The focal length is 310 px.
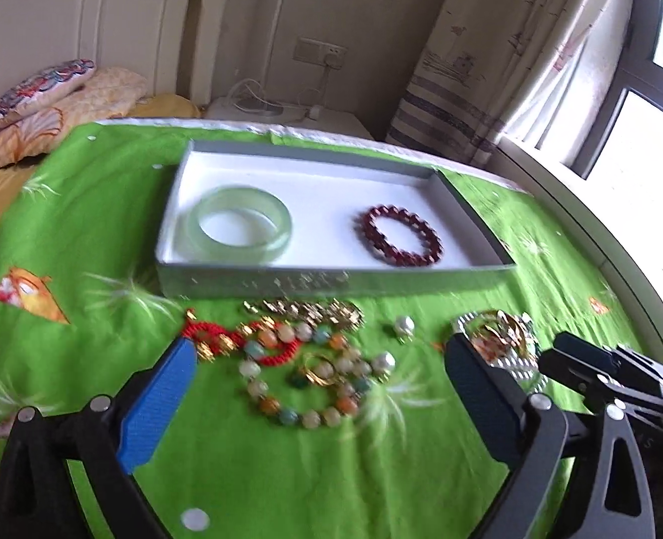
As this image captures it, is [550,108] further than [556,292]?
Yes

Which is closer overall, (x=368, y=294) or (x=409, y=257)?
(x=368, y=294)

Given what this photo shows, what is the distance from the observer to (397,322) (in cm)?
20.2

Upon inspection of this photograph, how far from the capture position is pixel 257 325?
0.173 meters

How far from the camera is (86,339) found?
0.439 feet

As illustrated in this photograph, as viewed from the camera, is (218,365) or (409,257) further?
(409,257)

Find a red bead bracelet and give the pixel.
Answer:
(399, 237)

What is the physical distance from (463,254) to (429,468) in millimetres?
214

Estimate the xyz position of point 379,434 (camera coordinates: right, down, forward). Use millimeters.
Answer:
(27, 91, 152)

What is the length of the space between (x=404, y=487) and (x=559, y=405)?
0.533ft

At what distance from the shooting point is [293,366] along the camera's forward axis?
0.169m

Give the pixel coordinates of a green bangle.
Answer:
(242, 229)

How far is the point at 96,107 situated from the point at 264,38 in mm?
573

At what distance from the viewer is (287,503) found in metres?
0.114

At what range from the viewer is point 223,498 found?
10.8 centimetres

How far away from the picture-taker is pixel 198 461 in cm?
11.7

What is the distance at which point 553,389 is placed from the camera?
0.198m

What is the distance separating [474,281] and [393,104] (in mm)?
1031

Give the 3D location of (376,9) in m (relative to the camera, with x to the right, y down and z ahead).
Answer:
(0.165, -0.875, 0.759)
